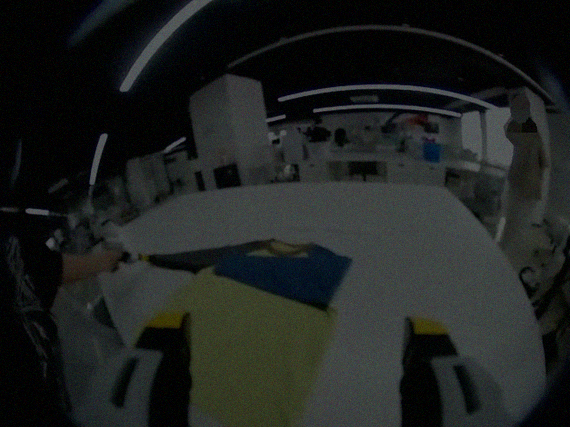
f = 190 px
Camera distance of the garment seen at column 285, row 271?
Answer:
Roughly 0.403 m.
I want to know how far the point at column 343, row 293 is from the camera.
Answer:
0.327 m, roughly.
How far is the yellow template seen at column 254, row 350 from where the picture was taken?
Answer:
Somewhere near 0.239 m.
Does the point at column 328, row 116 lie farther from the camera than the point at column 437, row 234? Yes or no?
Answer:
Yes
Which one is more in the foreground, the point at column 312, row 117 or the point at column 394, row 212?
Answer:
That's the point at column 394, row 212.
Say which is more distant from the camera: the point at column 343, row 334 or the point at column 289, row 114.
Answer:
Looks like the point at column 289, row 114.
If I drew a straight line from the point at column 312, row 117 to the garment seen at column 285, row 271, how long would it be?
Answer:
Roughly 6.254 m.
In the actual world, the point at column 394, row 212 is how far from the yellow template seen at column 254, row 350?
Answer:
They're about 0.618 m apart.
